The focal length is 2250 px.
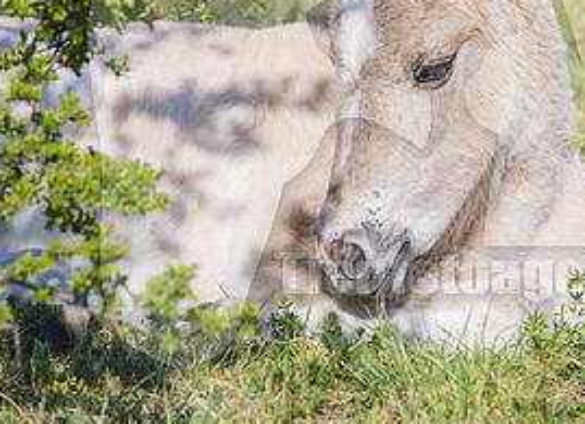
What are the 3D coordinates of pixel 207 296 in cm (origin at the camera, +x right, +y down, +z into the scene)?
(-32, 32, 861)

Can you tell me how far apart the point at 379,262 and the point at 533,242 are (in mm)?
1830

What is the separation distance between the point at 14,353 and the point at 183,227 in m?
0.92

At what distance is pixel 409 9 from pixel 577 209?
174cm

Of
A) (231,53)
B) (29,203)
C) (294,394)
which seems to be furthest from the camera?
(231,53)

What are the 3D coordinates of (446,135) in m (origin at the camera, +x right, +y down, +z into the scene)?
(0.53, -0.26, 7.78)

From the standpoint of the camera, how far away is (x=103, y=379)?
7941 mm

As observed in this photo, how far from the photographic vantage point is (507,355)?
7.92 metres

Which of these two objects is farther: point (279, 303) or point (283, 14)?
point (283, 14)

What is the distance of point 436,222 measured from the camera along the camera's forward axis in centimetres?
774

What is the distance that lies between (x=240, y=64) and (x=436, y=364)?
2083 millimetres

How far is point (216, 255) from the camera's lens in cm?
872

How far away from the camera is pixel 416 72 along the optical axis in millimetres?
7611

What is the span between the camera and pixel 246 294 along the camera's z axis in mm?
8548

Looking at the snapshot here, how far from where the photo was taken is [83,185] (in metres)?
6.20

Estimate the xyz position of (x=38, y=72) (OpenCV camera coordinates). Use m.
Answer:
(-0.74, -0.41, 6.59)

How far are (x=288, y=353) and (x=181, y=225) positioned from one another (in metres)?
1.02

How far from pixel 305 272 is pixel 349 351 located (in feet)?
1.70

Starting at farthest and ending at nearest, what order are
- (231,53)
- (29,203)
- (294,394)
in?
(231,53) → (294,394) → (29,203)

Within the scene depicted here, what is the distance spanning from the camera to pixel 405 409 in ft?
24.5

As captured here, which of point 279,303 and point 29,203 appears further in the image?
point 279,303

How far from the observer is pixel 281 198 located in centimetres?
869
